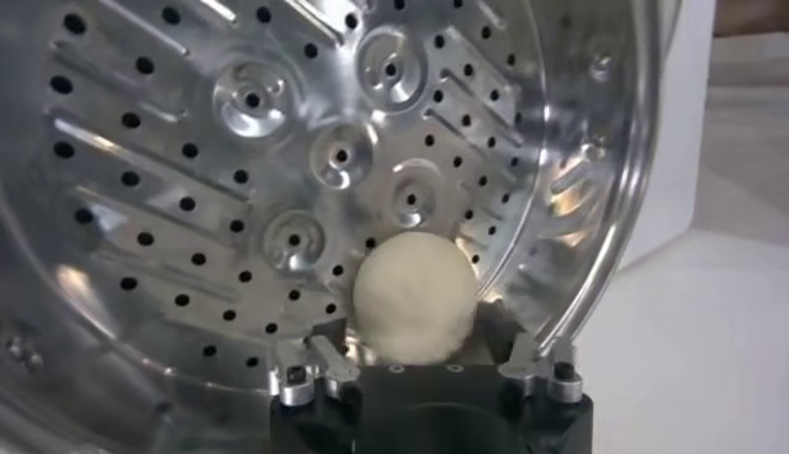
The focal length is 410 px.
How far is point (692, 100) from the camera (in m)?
0.560
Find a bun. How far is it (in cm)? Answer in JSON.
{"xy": [416, 300], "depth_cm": 23.3}
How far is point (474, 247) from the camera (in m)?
0.272
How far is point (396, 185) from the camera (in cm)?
23.3
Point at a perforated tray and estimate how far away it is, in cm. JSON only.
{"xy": [248, 185], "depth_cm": 19.6}
